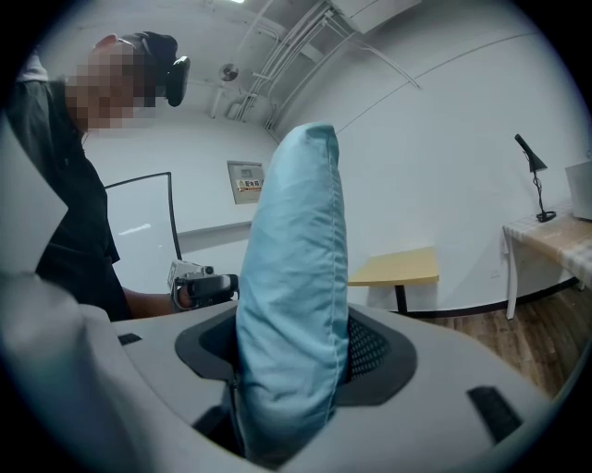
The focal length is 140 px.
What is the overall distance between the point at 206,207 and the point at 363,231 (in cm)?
156.7

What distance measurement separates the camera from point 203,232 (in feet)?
3.852

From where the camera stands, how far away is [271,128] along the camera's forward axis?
193.3cm

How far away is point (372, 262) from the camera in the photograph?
115.8 cm

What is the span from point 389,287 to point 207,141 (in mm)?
2554

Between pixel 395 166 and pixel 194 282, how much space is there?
58.77 inches

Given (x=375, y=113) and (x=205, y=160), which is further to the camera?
(x=205, y=160)

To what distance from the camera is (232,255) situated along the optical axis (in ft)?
4.347

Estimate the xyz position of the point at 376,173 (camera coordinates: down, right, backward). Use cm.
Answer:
(-57.9, 75.5, -116.4)

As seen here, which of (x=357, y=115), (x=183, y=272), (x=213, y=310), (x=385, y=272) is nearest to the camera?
(x=213, y=310)

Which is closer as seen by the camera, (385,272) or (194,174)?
(385,272)

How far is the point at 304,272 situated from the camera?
6.2 centimetres

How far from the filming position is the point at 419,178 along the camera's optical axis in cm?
89.5

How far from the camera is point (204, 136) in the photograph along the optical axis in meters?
1.268

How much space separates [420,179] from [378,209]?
458mm

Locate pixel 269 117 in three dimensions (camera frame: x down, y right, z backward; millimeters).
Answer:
(-1779, -408, -1756)

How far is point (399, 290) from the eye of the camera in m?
0.918

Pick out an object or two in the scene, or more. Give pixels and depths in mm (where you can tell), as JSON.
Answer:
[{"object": "desk lamp", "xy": [534, 161]}, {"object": "yellow-topped table", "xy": [397, 269], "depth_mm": 801}, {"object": "umbrella", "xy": [294, 285], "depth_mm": 60}]
